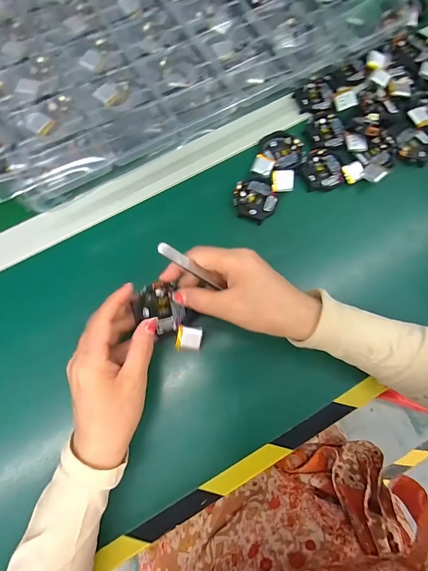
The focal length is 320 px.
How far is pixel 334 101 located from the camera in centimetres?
38.0

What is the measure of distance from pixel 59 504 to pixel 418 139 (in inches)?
20.00

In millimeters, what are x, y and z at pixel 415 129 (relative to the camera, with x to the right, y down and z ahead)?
(236, -184, 373)

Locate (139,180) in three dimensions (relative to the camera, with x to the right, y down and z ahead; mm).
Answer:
(-86, -122, 369)

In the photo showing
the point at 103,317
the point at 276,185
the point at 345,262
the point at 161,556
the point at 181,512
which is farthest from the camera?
the point at 345,262

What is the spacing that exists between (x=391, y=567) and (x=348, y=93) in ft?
1.49

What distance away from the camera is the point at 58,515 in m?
0.23

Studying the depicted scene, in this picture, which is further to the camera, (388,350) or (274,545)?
(274,545)

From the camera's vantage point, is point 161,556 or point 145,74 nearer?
point 145,74

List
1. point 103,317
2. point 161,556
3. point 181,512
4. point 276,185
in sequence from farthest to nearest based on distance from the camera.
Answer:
point 161,556 > point 276,185 > point 181,512 > point 103,317

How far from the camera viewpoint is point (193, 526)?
406mm

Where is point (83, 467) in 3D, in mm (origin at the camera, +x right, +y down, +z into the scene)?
(-97, 136, 238)

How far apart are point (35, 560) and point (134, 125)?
0.40 metres

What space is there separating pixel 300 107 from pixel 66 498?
0.46 metres

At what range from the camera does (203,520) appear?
0.41 metres

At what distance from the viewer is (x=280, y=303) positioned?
245 millimetres

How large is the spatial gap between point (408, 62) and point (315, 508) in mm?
556

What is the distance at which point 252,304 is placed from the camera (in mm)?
247

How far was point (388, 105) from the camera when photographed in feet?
1.25

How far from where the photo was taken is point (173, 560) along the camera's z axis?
1.305 ft

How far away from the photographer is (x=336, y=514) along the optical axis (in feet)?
1.23

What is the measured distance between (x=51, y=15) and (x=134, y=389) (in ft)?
1.42

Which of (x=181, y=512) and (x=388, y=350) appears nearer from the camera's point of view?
(x=388, y=350)
